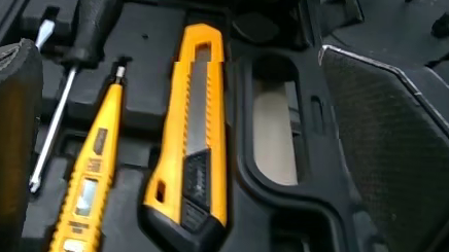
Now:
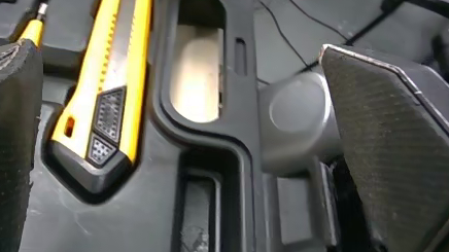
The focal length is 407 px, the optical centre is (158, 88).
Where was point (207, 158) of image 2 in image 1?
[295, 221]
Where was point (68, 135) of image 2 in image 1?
[160, 200]
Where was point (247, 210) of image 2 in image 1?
out of view
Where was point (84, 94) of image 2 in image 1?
[170, 157]
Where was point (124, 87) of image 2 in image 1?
[207, 150]
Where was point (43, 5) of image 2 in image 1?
[121, 68]
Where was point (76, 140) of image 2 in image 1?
[169, 205]
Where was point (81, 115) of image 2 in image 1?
[171, 180]
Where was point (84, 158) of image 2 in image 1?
[179, 224]
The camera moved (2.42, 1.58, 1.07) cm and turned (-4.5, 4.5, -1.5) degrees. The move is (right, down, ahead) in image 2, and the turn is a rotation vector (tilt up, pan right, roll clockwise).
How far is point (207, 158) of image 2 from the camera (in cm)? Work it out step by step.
Match in image 1: (295, 221)
Lens distortion: small
Corrected for the turn = (295, 221) rotated by (4.5, -4.5, 1.5) degrees = (255, 187)
Parallax in x = 255 - 207 = 48 px
Pixels from centre = 255 - 158 = 97 px
Depth = (focal length × move right - pixels from centre × move ahead) / parallax = (407 × 2.42 - 97 × 1.07) / 48 = (984.94 - 103.79) / 48 = 881.15 / 48 = 18.4 cm
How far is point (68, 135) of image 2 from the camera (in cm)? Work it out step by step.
Match in image 1: (160, 200)
Lens distortion: small
Corrected for the turn = (160, 200) rotated by (4.5, -4.5, 1.5) degrees = (126, 166)
Parallax in x = 126 - 68 = 58 px
Pixels from centre = 126 - 158 = -32 px
Depth = (focal length × move right - pixels from centre × move ahead) / parallax = (407 × 2.42 - (-32) × 1.07) / 58 = (984.94 - (-34.24)) / 58 = 1019.18 / 58 = 17.6 cm
